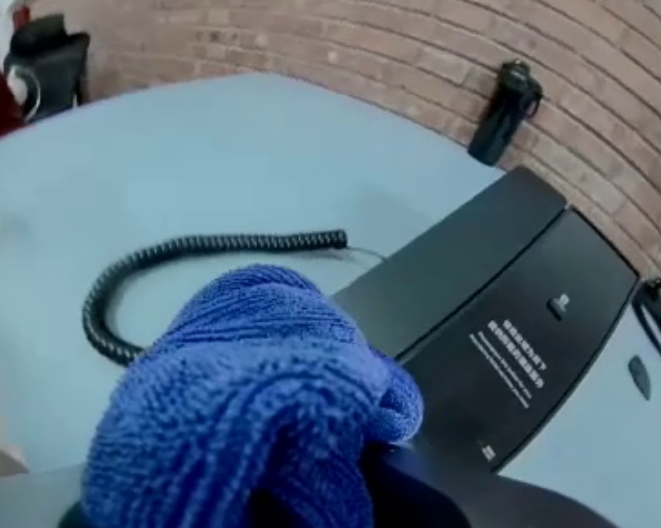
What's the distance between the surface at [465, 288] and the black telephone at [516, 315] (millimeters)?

Best guess: 31 millimeters.

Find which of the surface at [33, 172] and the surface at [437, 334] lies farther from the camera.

The surface at [33, 172] sits farther back.

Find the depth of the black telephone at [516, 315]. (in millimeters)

The depth is 136 millimeters.

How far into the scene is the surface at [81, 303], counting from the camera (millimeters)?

Approximately 123 millimeters.

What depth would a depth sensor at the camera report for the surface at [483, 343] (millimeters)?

130 millimeters or so.

